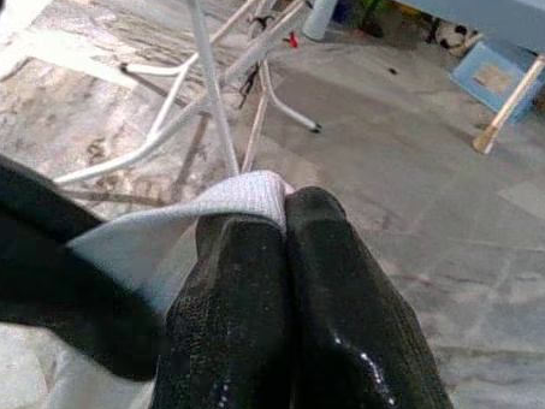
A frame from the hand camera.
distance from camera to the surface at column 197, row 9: 78.9cm.
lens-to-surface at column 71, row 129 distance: 113.2cm.
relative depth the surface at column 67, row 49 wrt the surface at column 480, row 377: 21.6cm.
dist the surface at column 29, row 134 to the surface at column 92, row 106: 17.7cm.
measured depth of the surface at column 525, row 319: 121.7cm.
